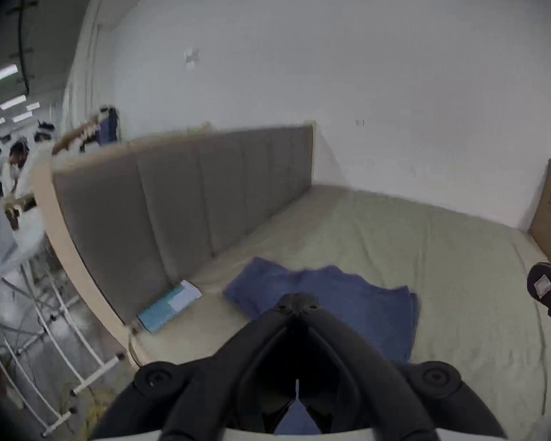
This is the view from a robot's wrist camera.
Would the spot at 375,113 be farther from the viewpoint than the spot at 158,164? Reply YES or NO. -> YES
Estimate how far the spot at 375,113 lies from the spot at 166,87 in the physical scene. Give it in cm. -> 185.7 cm
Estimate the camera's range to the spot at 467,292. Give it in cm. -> 36.4 cm
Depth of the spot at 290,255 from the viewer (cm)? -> 58.0 cm
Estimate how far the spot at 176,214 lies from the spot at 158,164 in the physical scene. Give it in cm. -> 12.2 cm
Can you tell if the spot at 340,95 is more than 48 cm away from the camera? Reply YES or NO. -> YES
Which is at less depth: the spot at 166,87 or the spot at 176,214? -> the spot at 176,214
